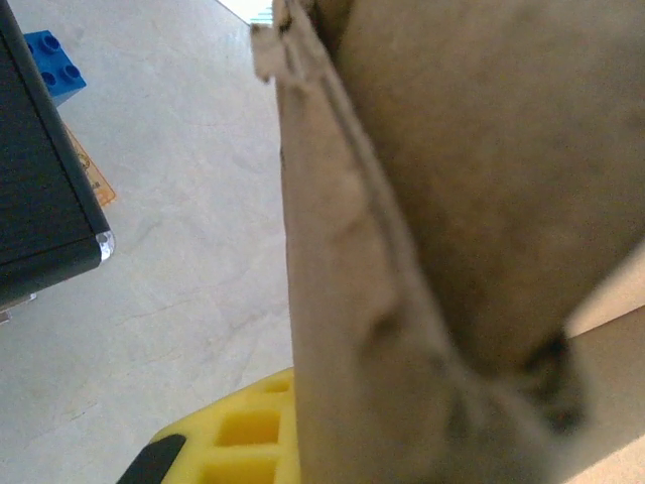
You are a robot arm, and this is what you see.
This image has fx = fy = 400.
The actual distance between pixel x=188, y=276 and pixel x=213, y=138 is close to 13.9 cm.
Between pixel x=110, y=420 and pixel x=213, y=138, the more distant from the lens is pixel x=213, y=138.
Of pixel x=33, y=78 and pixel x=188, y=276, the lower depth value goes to pixel x=33, y=78.
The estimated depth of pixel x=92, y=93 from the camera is 27.2 cm.
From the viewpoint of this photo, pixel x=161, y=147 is 31.6 cm away.
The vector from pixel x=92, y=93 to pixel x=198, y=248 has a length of 13.4 cm.
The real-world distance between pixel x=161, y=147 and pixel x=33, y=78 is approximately 14.1 cm.
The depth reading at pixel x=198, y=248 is 32.6 cm.
